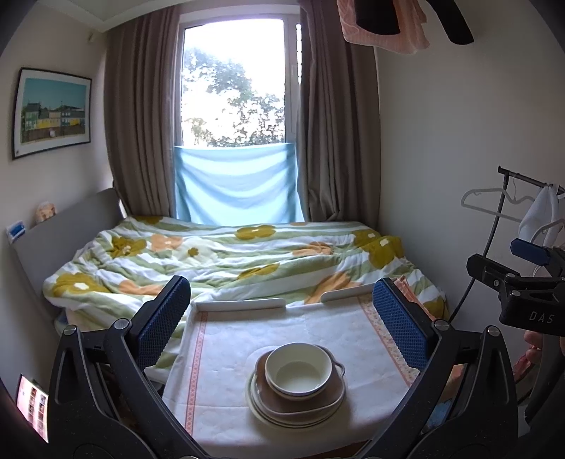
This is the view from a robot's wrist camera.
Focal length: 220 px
The straight-line distance between the surface at x=208, y=166 and the bowl at x=298, y=369 is 1561 millimeters.
The straight-line distance between the surface at x=358, y=324 and the surface at x=275, y=49 is 1875 millimeters.
The straight-line distance between the surface at x=241, y=167 and the surface at x=351, y=369 is 1534 millimeters.
